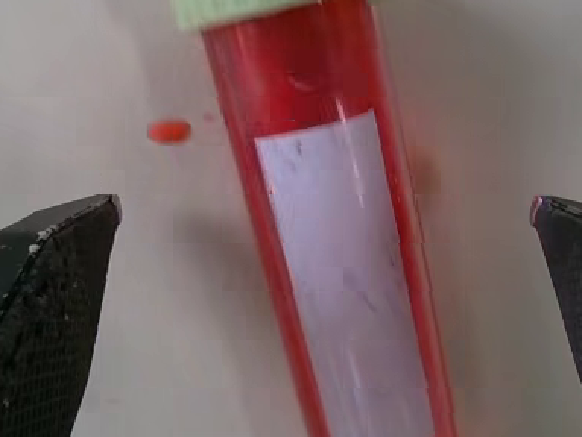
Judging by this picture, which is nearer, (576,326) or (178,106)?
(576,326)

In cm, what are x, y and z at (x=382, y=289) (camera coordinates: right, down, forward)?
(1.6, 1.2, 10.5)

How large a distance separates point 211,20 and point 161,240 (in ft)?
0.15

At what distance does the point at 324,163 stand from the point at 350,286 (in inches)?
0.86

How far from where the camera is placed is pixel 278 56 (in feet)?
0.31

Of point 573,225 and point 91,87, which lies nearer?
point 573,225

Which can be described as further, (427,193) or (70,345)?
(427,193)

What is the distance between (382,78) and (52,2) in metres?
0.06

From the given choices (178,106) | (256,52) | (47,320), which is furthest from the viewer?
(178,106)

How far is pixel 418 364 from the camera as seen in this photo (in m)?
0.11

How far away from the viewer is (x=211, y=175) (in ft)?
0.39

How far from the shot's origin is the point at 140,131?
115mm

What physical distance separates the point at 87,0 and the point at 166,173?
1.41 inches

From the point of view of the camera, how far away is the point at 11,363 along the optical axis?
64 millimetres

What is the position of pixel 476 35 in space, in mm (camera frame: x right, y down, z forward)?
(37, -37, 120)

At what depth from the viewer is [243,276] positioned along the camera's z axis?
124 mm

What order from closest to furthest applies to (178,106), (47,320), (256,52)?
1. (47,320)
2. (256,52)
3. (178,106)

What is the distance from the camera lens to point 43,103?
0.361 ft

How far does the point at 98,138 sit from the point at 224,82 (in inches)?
1.14

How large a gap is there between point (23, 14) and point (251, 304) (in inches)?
2.82

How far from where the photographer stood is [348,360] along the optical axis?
108 mm

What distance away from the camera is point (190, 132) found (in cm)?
11.7

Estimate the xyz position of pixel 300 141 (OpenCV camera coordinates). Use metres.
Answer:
(0.001, -0.013, 0.097)
